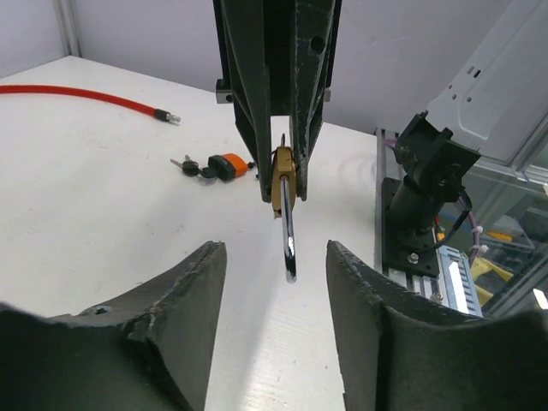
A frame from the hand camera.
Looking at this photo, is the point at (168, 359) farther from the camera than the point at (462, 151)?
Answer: no
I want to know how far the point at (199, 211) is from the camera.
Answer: approximately 16.8 inches
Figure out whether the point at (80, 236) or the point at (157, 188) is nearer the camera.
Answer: the point at (80, 236)
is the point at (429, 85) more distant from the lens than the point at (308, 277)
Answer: yes
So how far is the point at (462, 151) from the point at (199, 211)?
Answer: approximately 12.5 inches
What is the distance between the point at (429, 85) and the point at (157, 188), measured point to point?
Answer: approximately 21.5 inches
